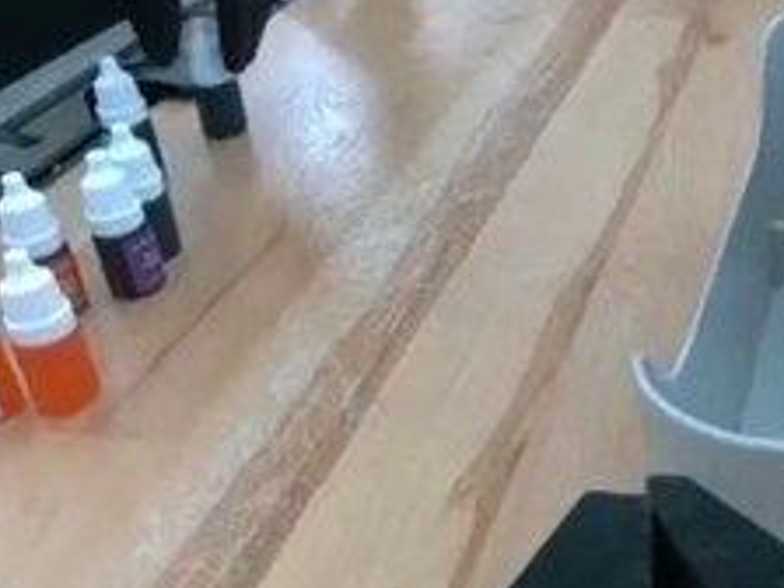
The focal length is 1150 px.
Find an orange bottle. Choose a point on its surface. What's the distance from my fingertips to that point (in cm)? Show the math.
Where the fingertips would meet: at (645, 520), depth ≈ 10.9 cm
Orange bottle: at (50, 341), depth ≈ 31.3 cm
Ahead = object depth - fingertip depth = 31.3 - 10.9 = 20.4 cm
Right of the fingertips ≈ -14.3 cm
Down from the fingertips ≈ -1.4 cm
Total distance = √(ahead² + right² + down²) = √(20.4² + (-14.3)² + (-1.4)²) = 25.0 cm
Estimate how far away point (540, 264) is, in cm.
37.4
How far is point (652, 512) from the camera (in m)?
0.097
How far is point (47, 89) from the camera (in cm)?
274.8
